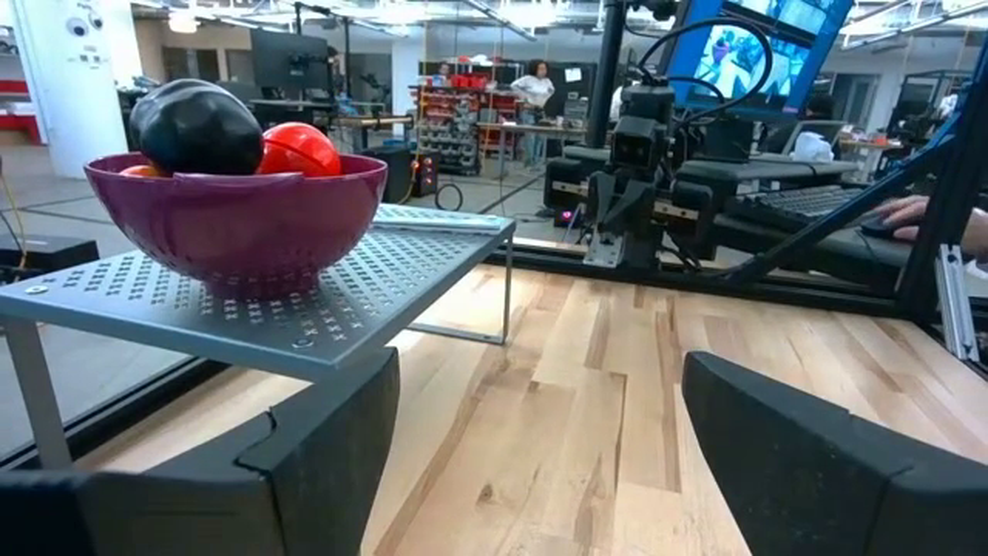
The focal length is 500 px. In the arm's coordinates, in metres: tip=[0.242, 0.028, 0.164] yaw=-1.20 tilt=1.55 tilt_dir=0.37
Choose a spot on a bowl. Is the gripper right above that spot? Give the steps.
Bowl: pixel (244, 232)
Where the gripper would land: below the picture
Offset right in the picture ≈ -0.131 m
Offset up in the picture ≈ 0.132 m
Picture right, in the arm's axes = (cos(yaw), sin(yaw)) = (cos(-1.20), sin(-1.20)) = (0.362, -0.932)
Picture up, in the arm's axes = (-sin(yaw), cos(yaw)) = (0.932, 0.362)
Move = offset right · picture right + offset up · picture up = -0.131 · (0.362, -0.932) + 0.132 · (0.932, 0.362) = (0.076, 0.170) m
Goal = tip + move = (0.242, 0.028) + (0.076, 0.170) = (0.318, 0.198) m
Length of the move = √(0.076² + 0.170²) = 0.186 m
Lined up (within 0.02 m)? 0.186 ≥ 0.02, so no
